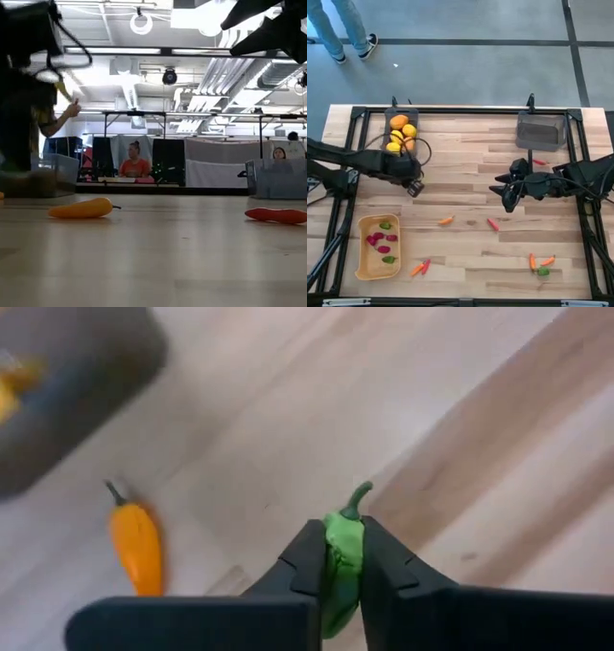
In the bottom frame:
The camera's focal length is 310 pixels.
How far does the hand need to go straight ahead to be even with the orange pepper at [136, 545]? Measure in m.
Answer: roughly 0.025 metres
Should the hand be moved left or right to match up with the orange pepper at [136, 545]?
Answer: left
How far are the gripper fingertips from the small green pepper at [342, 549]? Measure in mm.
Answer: roughly 25 millimetres
